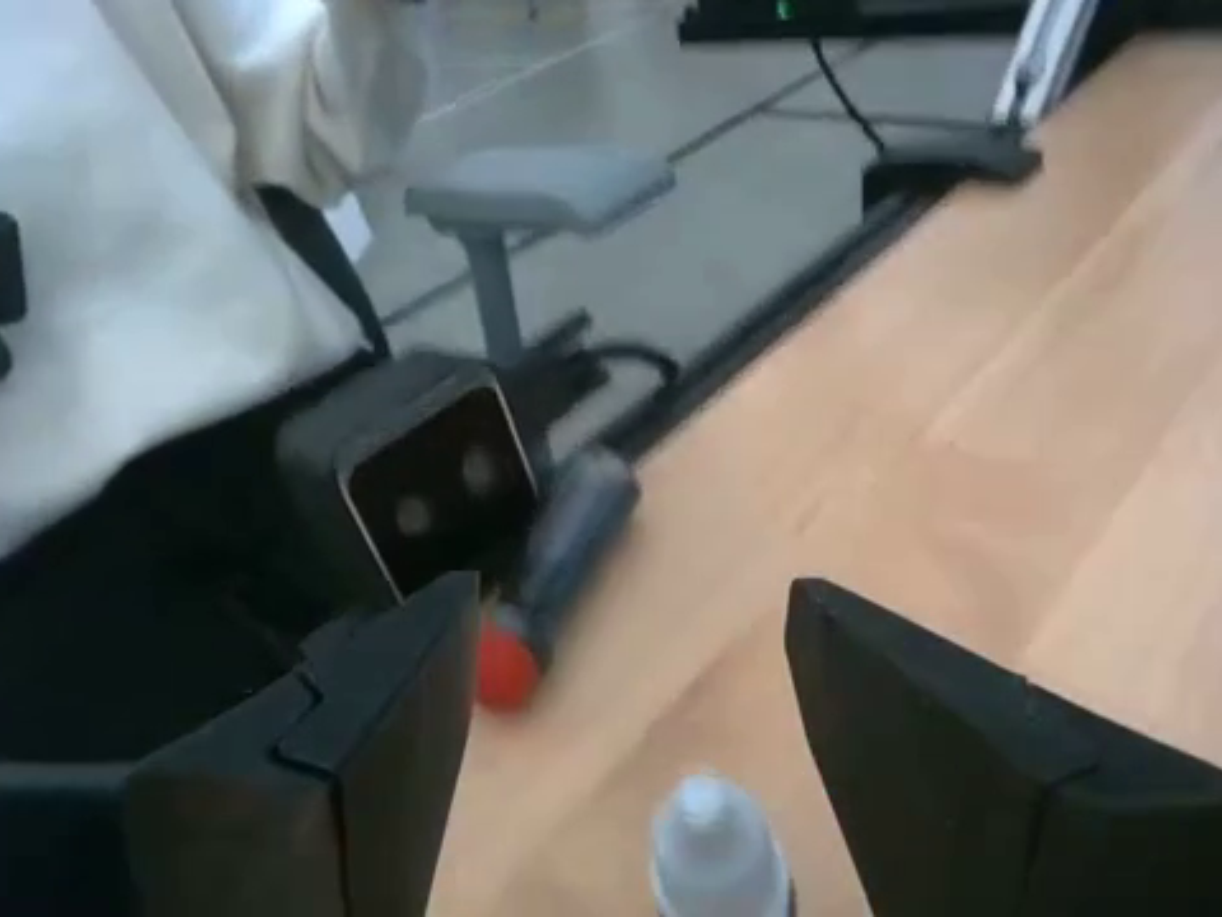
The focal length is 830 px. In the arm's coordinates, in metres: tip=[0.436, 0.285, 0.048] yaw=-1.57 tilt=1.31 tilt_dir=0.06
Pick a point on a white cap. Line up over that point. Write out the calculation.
White cap: at (716, 854)
Where the gripper would land: (702, 830)
Error right in the image ≈ 0.003 m
Error up in the image ≈ -0.024 m
Image right, in the arm's axes = (cos(yaw), sin(yaw)) = (cos(-1.57), sin(-1.57)) = (0.001, -1.000)
Image up, in the arm's axes = (-sin(yaw), cos(yaw)) = (1.000, 0.001)
Move = error right × image right + error up × image up = 0.003 × (0.001, -1.000) + (-0.024) × (1.000, 0.001) = (-0.024, -0.003) m
Target = tip + move = (0.436, 0.285) + (-0.024, -0.003) = (0.412, 0.282) m
Distance to move = √((-0.024)² + (-0.003)²) = 0.024 m
Lined up before the move (within 0.02 m)? 0.024 ≥ 0.02, so no
